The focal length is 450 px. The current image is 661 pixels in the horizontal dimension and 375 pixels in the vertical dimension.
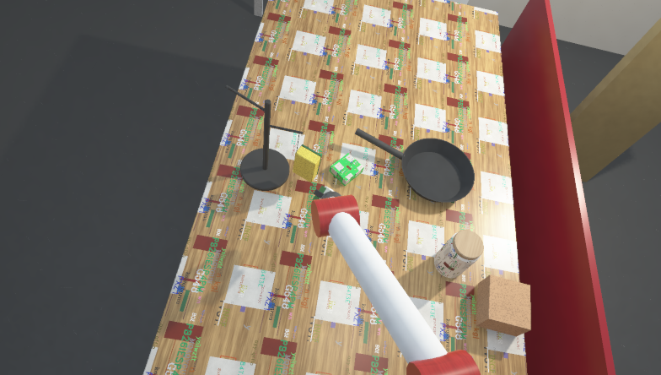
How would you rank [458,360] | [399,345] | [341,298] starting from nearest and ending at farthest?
1. [458,360]
2. [399,345]
3. [341,298]

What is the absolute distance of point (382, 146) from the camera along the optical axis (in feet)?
4.650

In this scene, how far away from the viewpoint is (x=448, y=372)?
1.990 ft

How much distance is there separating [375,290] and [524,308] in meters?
0.646

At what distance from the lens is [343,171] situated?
4.516 feet

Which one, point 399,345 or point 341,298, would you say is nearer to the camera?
point 399,345

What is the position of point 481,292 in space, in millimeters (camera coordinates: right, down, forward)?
(421, 292, 1243)

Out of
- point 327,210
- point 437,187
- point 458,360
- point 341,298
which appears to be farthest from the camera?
point 437,187

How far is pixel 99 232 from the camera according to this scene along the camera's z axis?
2.136 m

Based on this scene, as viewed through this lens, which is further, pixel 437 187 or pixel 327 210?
pixel 437 187

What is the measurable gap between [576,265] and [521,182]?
0.473m

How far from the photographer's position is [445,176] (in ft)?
4.775

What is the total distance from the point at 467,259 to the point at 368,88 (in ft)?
2.403

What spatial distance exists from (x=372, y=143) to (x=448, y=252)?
426mm

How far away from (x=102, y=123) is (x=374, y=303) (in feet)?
7.217

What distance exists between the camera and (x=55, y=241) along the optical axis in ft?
6.845

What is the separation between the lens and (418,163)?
146.7 cm

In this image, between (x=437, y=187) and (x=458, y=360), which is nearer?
(x=458, y=360)

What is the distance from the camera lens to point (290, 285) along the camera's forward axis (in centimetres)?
120.5

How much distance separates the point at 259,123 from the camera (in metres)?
1.457

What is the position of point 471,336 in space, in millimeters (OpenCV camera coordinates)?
(381, 402, 1207)

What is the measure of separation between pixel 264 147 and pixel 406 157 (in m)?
0.469

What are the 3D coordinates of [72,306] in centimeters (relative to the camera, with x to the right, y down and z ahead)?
(-110.8, 51.0, 195.8)
